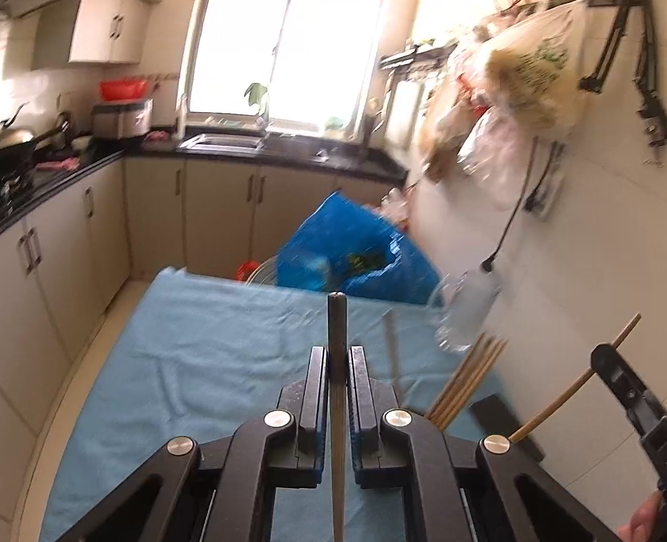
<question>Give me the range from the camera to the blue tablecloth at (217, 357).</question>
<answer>46.5 centimeters</answer>
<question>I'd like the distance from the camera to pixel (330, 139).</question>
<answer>190.4 centimeters</answer>
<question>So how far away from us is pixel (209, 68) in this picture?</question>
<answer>163.2 centimeters</answer>
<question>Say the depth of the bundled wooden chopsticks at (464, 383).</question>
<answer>32.0 centimeters</answer>
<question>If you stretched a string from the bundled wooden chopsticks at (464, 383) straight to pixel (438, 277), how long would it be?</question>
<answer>60.9 centimeters</answer>
